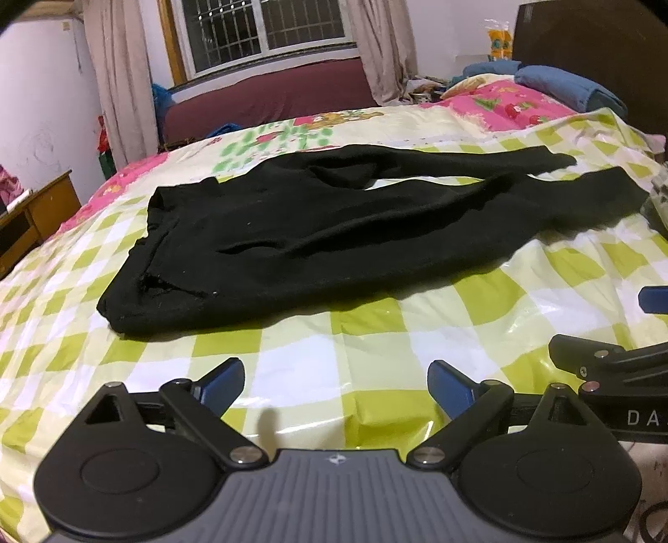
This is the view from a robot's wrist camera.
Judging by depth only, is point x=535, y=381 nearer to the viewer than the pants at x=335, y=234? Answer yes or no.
Yes.
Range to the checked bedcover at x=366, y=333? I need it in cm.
22.1
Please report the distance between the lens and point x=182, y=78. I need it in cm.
179.7
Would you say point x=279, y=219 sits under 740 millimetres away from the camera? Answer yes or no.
Yes.
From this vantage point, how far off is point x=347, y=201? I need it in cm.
36.5
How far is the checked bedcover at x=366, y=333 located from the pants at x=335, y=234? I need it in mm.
124
